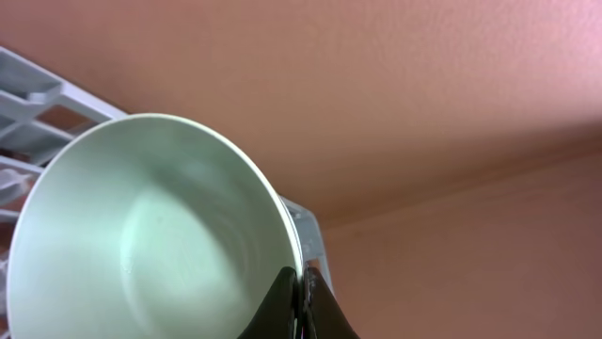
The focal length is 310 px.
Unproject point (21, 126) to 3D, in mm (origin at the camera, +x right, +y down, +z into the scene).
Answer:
(-170, -26, 186)

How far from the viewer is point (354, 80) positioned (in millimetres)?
268

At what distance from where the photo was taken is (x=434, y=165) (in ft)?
1.608

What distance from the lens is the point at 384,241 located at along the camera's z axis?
664 millimetres

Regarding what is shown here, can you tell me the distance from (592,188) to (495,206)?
160mm

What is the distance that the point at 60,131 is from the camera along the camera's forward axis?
19.7cm

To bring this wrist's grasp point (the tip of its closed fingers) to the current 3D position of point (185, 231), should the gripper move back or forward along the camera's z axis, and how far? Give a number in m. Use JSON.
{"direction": "forward", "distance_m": 0.054}

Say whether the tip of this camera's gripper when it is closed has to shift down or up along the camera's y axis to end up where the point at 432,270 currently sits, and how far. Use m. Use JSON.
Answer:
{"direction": "down", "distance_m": 0.171}

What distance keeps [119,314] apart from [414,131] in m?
0.343

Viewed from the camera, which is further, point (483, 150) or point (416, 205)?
point (416, 205)

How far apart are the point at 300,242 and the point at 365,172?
0.160 m

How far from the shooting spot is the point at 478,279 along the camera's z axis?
0.581 meters

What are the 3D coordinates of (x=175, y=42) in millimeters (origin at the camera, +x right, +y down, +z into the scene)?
(-82, -84, 204)

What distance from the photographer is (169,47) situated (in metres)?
0.206

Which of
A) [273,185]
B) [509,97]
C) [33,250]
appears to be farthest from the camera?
[273,185]

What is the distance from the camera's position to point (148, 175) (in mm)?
134

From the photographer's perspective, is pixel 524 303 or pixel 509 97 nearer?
pixel 509 97

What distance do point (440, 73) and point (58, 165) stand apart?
0.291 m

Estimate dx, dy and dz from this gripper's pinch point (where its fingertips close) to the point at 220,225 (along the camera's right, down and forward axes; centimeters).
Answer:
(-3.7, -0.8, 5.2)

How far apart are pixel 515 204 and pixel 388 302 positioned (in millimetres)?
319

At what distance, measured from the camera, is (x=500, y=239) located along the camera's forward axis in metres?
0.586

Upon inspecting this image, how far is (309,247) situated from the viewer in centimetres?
50.6

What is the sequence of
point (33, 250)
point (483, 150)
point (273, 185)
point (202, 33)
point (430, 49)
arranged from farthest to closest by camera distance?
point (483, 150)
point (273, 185)
point (430, 49)
point (202, 33)
point (33, 250)

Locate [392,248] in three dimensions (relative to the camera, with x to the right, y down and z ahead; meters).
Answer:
(0.204, 0.171, 0.655)

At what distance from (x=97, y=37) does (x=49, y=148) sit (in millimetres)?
86

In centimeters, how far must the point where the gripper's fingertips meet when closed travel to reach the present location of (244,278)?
6.1

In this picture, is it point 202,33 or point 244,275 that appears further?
point 202,33
